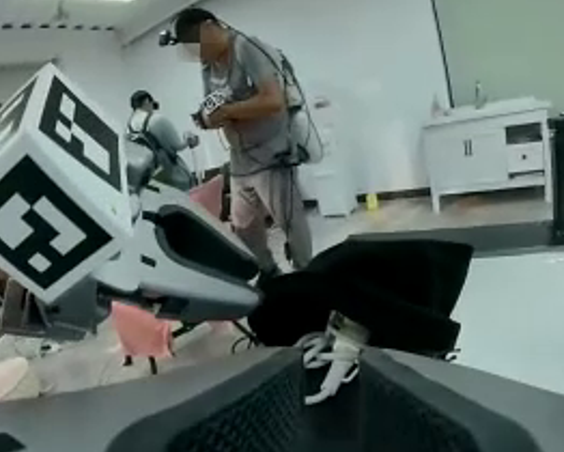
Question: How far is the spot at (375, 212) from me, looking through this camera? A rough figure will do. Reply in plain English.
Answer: About 300 centimeters.

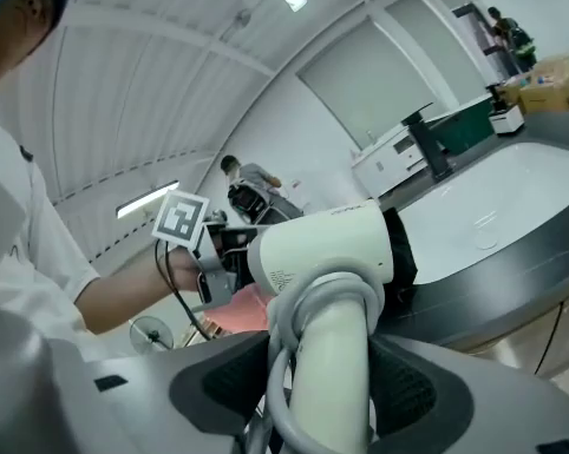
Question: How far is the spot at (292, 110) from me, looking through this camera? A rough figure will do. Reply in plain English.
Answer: About 287 centimeters.

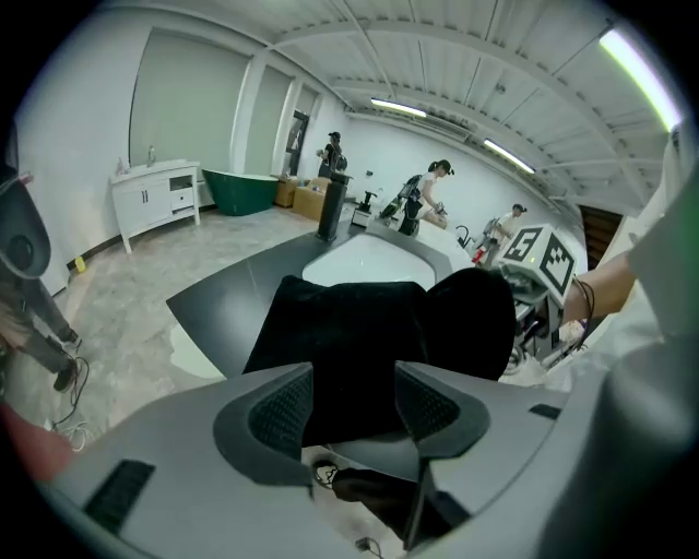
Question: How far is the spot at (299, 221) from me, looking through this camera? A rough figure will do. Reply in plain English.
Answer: About 253 centimeters.

